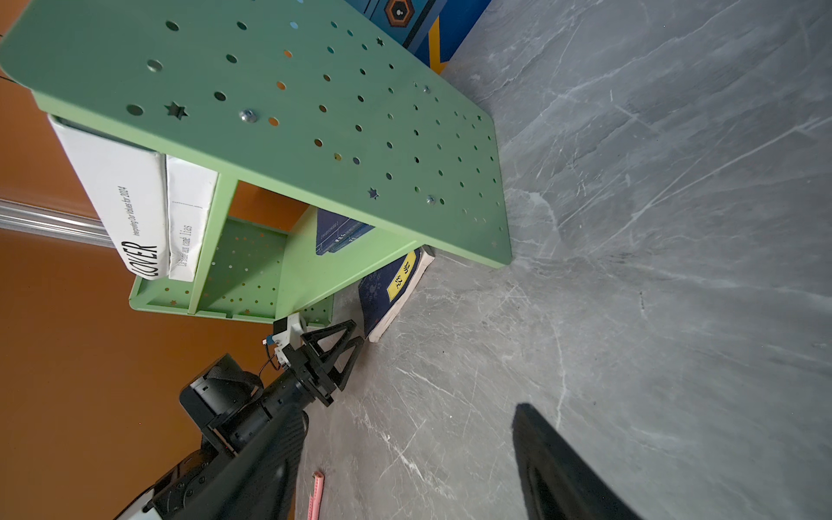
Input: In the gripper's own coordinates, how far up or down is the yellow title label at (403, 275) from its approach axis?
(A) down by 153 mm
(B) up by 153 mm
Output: A
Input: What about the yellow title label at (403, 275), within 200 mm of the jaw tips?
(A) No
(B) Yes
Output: A
